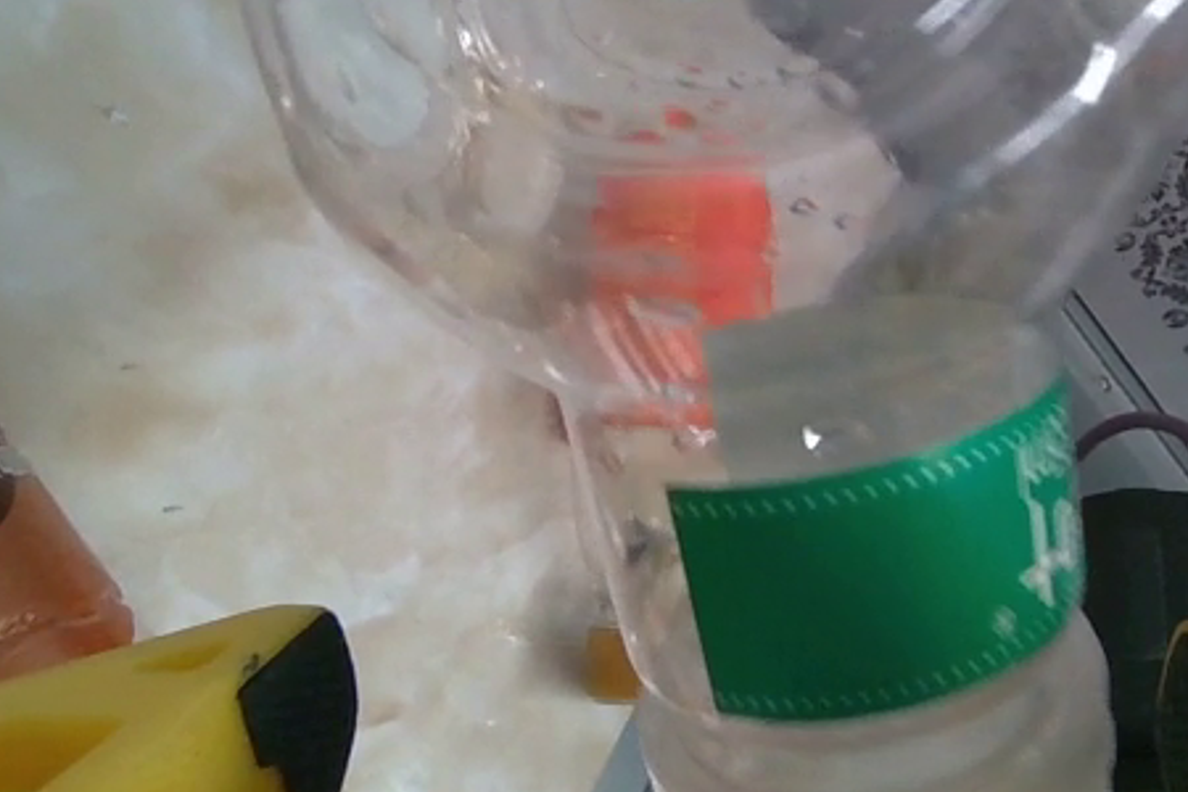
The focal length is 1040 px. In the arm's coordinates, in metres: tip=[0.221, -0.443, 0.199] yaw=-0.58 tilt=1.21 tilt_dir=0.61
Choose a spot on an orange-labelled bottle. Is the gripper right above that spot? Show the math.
Orange-labelled bottle: pixel (17, 600)
Going straight down, the gripper lands at: (756, 664)
Gap right in the image ≈ -0.038 m
Gap up in the image ≈ 0.023 m
Image right, in the arm's axes = (cos(yaw), sin(yaw)) = (cos(-0.58), sin(-0.58)) = (0.836, -0.548)
Image up, in the arm's axes = (-sin(yaw), cos(yaw)) = (0.548, 0.836)
Move = gap right * image right + gap up * image up = -0.038 * (0.836, -0.548) + 0.023 * (0.548, 0.836) = (-0.019, 0.040) m
Goal = tip + move = (0.221, -0.443) + (-0.019, 0.040) = (0.202, -0.403) m
Length of the move = sqrt((-0.019)^2 + 0.040^2) = 0.044 m
Lined up (within 0.02 m)? 0.044 >= 0.02, so no
